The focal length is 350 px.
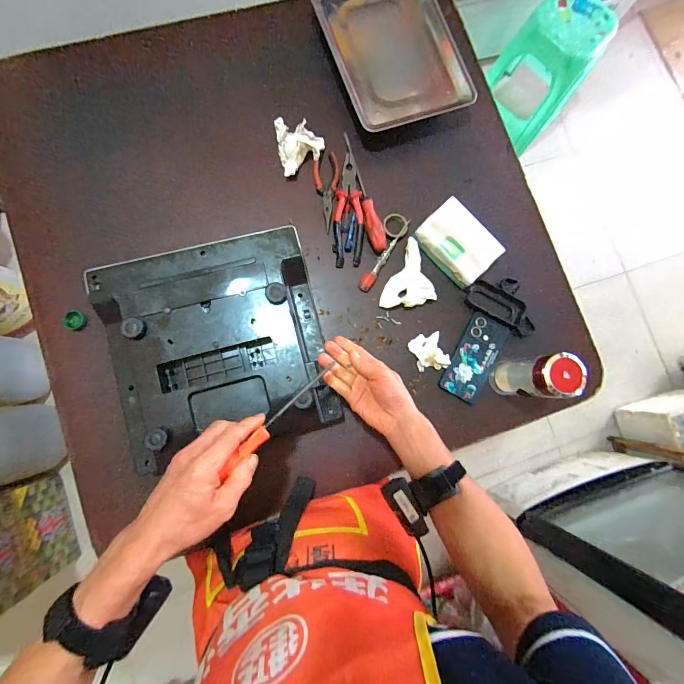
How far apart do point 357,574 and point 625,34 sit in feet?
8.402

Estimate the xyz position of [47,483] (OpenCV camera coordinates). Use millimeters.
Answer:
(-987, 472, 1169)

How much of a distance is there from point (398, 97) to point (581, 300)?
138.4 cm

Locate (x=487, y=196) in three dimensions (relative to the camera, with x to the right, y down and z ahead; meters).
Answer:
(0.294, -0.295, 0.707)

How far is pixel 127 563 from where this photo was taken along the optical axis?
313mm

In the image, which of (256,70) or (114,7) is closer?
(256,70)

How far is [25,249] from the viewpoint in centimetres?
59.1

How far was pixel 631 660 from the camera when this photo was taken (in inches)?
30.06

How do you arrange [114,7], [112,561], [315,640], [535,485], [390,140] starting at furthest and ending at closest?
[535,485]
[114,7]
[390,140]
[112,561]
[315,640]

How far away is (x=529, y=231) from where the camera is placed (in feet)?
2.328

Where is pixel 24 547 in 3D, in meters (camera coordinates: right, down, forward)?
(-0.947, 0.614, 1.043)

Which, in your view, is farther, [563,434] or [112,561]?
[563,434]

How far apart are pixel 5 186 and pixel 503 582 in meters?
0.937

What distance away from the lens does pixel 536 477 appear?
1319 mm

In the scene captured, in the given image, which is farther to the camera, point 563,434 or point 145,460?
point 563,434

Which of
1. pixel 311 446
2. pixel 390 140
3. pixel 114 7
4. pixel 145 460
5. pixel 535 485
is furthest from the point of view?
pixel 535 485

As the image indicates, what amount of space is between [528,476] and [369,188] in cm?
125.2

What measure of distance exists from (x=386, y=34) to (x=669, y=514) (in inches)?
61.08

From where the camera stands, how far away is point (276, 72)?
2.375 feet

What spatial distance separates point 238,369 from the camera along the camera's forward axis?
1.828ft

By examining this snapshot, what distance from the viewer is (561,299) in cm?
70.5

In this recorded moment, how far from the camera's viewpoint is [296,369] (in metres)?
0.546

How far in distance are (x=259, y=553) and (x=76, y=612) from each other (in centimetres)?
18.4
